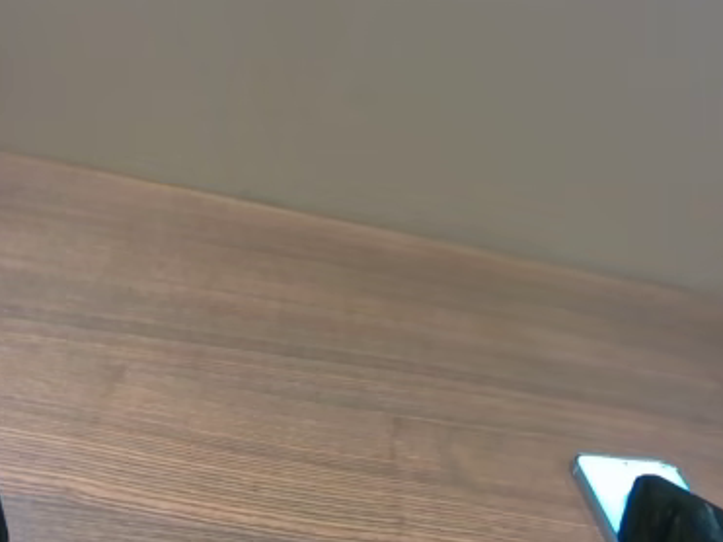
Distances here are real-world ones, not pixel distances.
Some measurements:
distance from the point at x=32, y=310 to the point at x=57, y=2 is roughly 0.29 m
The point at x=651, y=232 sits 0.67 m from the camera.
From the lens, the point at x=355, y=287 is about 0.52 m away.
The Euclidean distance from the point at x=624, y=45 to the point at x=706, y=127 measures 0.12 m.
